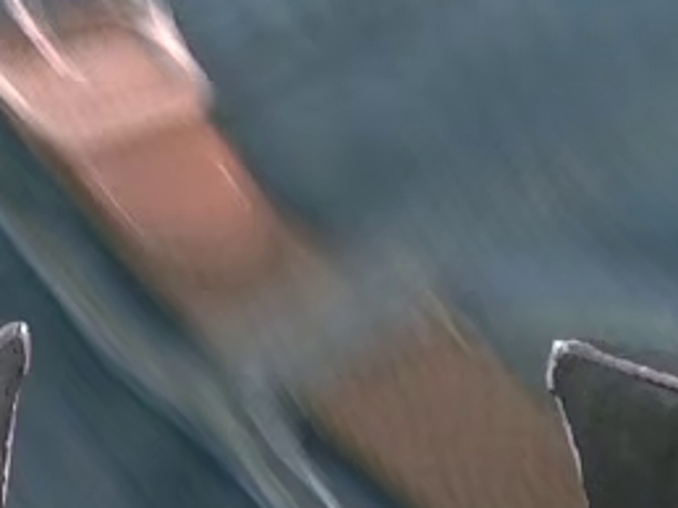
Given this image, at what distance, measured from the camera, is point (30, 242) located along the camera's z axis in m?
0.175

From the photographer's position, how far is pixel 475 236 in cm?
21.1

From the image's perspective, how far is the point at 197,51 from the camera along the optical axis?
0.214 metres

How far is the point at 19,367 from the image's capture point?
0.329 feet

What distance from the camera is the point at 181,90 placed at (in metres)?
0.192

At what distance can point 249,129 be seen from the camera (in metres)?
0.208

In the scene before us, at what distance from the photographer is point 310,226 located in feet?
0.648

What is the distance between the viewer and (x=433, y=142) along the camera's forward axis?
0.729 ft

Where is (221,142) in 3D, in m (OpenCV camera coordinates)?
(-0.023, -0.021, 0.195)

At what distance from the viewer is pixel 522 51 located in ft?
0.785
